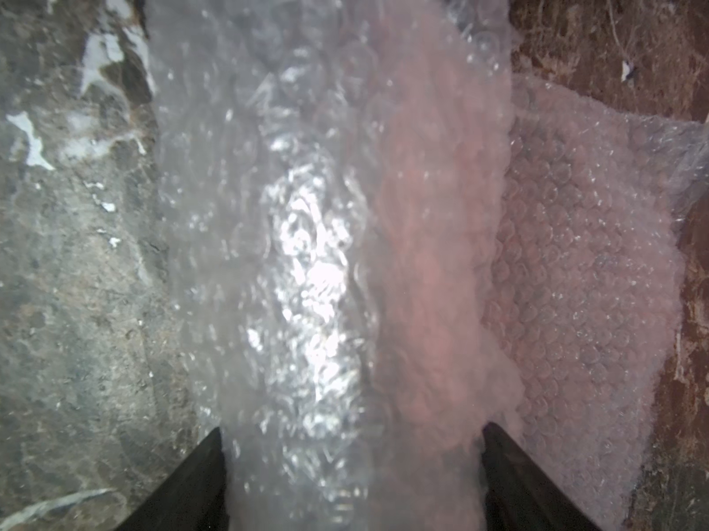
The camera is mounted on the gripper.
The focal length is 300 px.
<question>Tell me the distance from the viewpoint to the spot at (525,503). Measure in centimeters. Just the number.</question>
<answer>6.5</answer>
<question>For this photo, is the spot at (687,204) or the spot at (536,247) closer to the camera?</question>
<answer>spot at (536,247)</answer>
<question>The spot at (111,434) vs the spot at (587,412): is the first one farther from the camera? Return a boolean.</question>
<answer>false</answer>
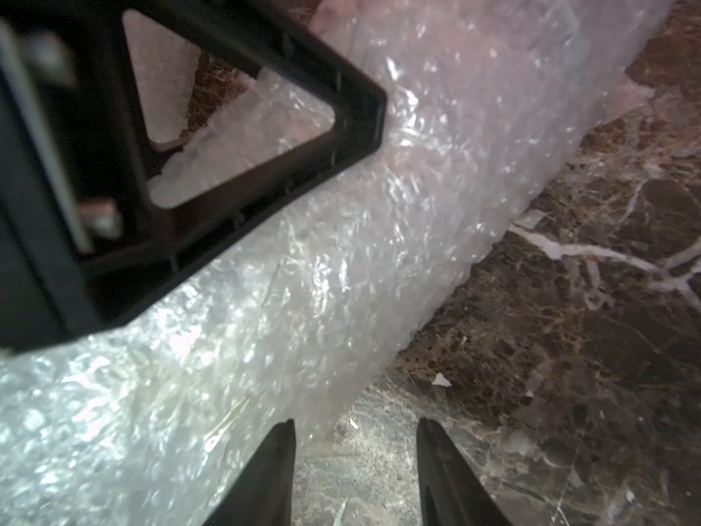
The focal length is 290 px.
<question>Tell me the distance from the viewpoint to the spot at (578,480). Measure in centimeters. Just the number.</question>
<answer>12.3</answer>
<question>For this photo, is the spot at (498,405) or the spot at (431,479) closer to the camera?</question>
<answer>spot at (431,479)</answer>
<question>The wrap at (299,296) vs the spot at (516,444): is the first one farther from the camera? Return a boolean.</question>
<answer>false</answer>
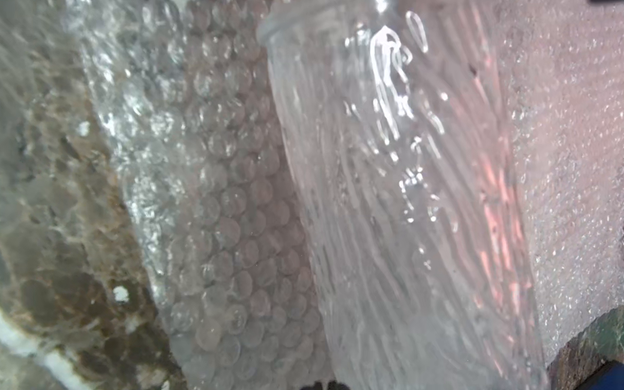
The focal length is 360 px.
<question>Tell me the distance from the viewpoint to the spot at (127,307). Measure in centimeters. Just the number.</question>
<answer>11.7</answer>
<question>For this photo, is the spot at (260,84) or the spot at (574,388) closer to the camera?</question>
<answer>spot at (260,84)</answer>
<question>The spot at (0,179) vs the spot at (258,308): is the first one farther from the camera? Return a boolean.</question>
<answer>false</answer>
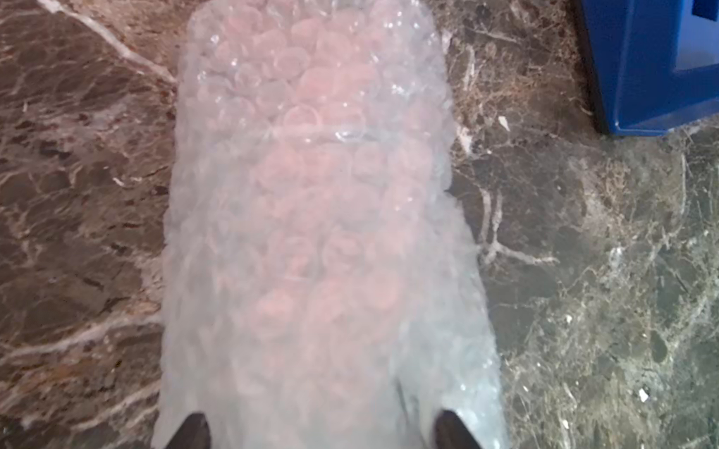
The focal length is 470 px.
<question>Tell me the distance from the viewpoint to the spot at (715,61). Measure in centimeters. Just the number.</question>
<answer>26.3</answer>
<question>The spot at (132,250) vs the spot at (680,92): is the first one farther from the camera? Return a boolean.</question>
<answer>false</answer>
